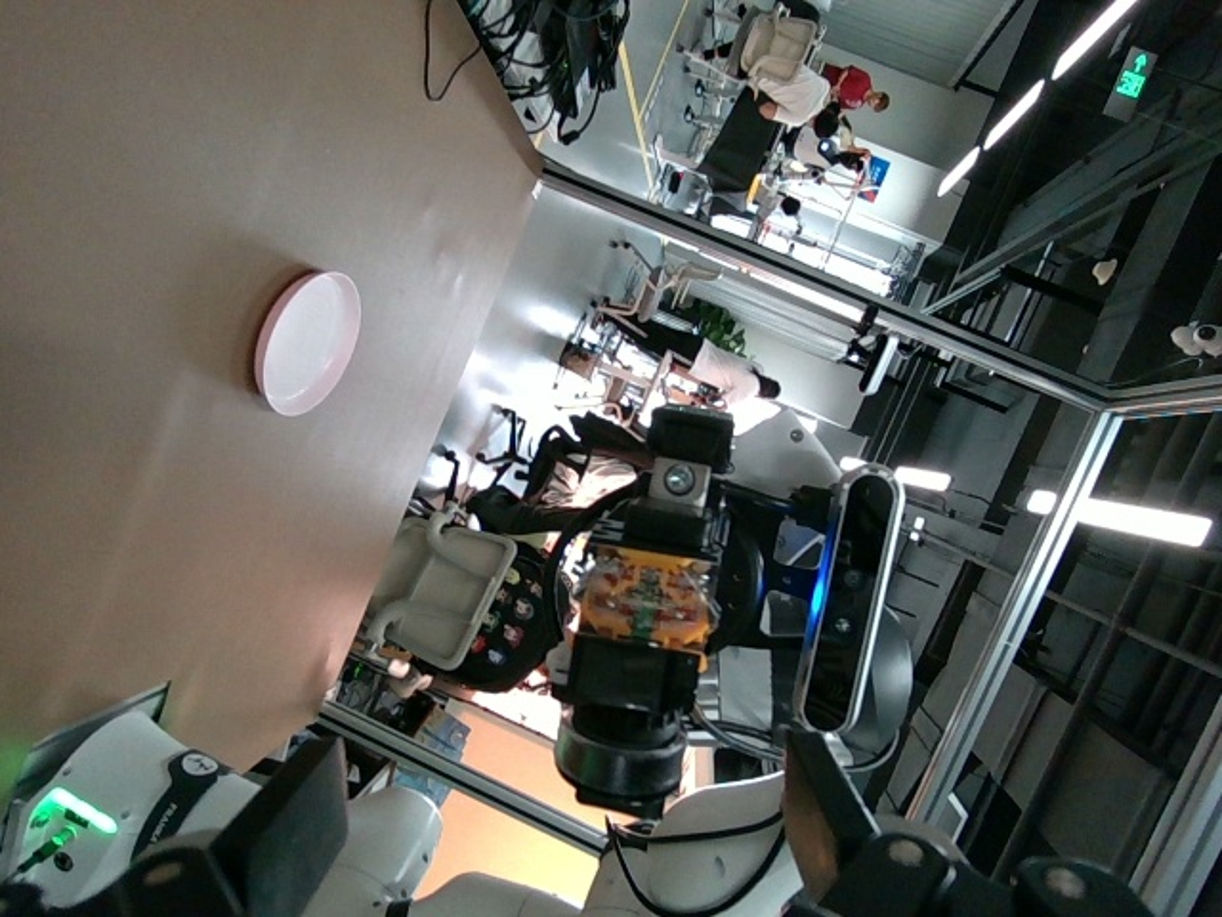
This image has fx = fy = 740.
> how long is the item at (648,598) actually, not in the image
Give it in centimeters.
5.9 centimetres.
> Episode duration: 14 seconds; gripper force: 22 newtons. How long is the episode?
The episode is 14 seconds long.
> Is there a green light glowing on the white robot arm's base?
Yes, a green light is glowing on the white robot arm's base.
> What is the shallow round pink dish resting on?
The brown tabletop
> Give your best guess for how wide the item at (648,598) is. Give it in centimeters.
3.9 centimetres.
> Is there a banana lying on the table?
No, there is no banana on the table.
